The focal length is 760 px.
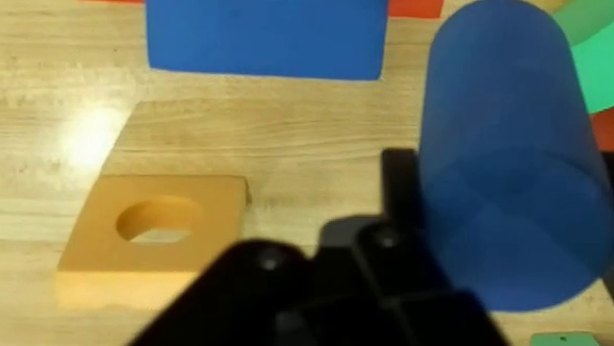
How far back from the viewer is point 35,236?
417 millimetres

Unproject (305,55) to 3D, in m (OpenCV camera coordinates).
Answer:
(0.000, -0.037, 0.237)

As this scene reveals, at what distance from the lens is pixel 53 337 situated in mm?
454

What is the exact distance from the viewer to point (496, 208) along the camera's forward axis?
0.467 ft

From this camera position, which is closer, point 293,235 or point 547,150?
point 547,150

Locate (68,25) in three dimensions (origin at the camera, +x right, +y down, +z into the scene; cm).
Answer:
(-10.8, -6.8, 35.5)

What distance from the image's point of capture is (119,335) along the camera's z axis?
0.453 m

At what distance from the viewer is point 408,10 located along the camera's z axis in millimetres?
309

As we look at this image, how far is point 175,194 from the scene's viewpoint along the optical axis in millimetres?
381

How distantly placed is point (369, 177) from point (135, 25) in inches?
5.43

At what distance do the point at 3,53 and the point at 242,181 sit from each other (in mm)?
127

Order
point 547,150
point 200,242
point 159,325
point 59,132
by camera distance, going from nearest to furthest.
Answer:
point 159,325
point 547,150
point 200,242
point 59,132

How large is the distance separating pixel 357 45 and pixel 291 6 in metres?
0.024

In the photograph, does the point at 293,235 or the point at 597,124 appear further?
the point at 293,235

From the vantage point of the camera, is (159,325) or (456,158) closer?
(159,325)

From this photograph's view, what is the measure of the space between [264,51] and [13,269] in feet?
0.838

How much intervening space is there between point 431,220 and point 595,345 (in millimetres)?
341

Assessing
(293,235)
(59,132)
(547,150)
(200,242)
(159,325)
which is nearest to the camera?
(159,325)

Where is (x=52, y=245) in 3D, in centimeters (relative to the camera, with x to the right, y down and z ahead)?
(-13.4, 3.8, 42.0)

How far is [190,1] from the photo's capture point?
23.0cm

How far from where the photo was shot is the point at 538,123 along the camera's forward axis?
0.146m

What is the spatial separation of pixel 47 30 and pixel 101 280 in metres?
0.117

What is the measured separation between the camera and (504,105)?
15.2 cm
